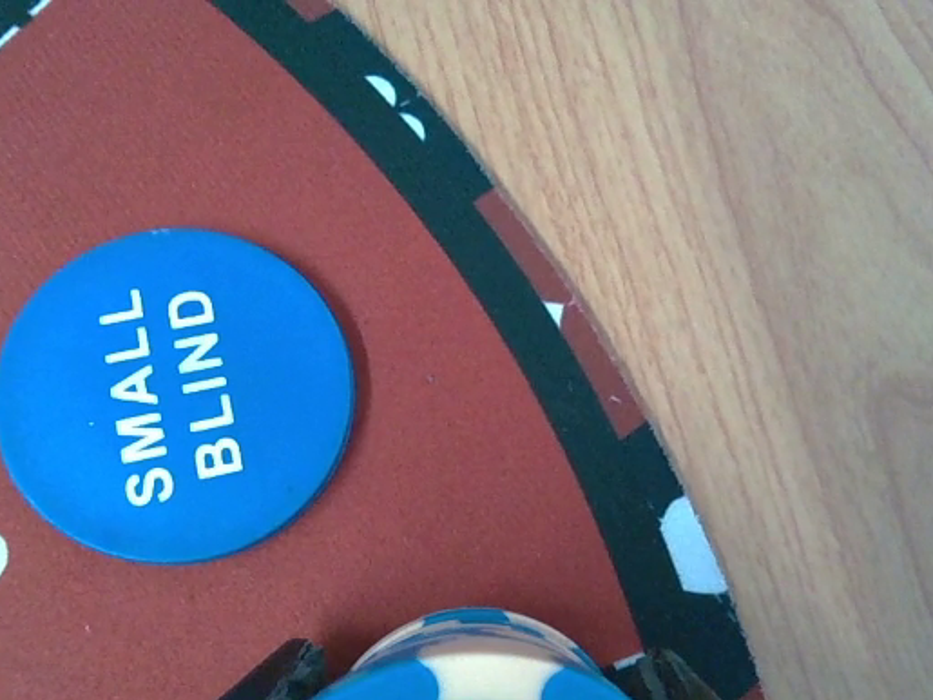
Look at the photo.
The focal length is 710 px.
Estimate the camera's range to the blue button @ (x=176, y=385). Use a full sentence. In this image, the depth of the blue button @ (x=176, y=385) is roughly 99 mm.
Looking at the picture, what's the actual width of the blue button @ (x=176, y=385)? Use a full sentence. Width-wise, the blue button @ (x=176, y=385) comes in at 49 mm.
